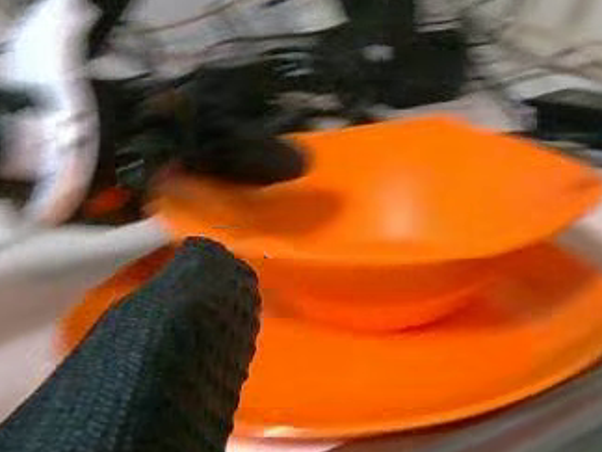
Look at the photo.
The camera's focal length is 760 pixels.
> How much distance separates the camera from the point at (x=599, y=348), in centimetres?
About 26.1 centimetres from the camera.
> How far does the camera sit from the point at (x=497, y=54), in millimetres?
Close to 727 millimetres.
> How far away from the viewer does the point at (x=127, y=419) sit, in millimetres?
68 millimetres from the camera.
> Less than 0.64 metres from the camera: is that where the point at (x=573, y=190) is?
yes
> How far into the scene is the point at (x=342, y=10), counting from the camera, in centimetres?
Looks like 73.8 centimetres.
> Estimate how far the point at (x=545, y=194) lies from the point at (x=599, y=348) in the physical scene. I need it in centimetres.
It's about 8.0 centimetres.
